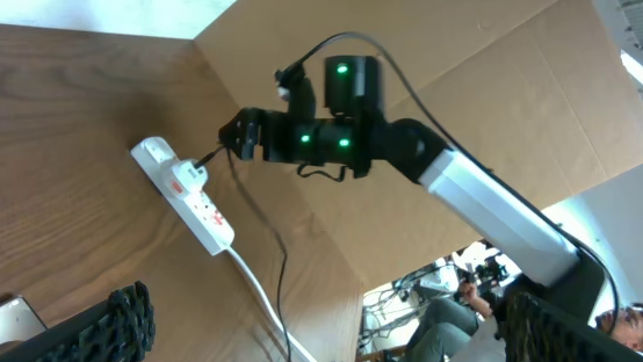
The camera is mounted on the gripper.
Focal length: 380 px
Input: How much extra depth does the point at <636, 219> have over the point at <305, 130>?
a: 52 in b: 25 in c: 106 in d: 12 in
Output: c
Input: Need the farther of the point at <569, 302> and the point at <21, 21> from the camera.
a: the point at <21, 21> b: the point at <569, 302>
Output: a
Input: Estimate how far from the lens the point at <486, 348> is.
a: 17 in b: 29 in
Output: a
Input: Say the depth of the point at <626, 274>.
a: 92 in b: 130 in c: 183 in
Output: b
